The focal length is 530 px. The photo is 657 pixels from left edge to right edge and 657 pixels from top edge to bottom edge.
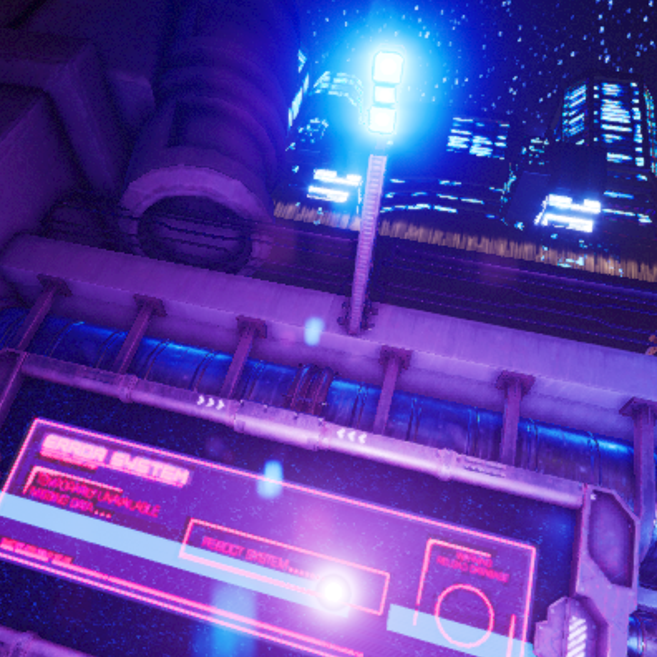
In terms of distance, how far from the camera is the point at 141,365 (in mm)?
6984

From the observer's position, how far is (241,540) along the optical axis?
520cm

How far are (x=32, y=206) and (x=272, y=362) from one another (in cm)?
461

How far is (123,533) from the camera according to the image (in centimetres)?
524

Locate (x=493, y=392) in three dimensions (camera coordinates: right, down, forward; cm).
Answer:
(220, 91, 726)

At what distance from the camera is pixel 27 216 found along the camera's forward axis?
27.0 feet

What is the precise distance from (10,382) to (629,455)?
289 inches

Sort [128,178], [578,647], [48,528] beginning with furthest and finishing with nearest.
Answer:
[128,178]
[48,528]
[578,647]

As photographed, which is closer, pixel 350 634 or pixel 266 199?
pixel 350 634

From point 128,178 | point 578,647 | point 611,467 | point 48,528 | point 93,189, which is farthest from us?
point 93,189

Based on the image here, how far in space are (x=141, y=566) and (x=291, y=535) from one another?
157 cm

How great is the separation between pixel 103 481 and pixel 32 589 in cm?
127

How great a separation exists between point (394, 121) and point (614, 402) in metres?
4.32

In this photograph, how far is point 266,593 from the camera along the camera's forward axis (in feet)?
16.2

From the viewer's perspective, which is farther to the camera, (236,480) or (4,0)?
(4,0)

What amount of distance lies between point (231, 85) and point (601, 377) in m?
7.45

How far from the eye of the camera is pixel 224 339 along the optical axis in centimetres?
785

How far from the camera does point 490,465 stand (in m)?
5.40

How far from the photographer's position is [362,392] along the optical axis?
691 cm

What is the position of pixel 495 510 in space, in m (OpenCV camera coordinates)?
(1.68, 1.87, 5.33)

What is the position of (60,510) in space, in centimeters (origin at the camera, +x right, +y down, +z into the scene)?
(-291, 197, 536)

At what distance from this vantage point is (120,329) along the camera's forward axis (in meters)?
7.70

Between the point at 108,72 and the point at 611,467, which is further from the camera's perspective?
the point at 108,72
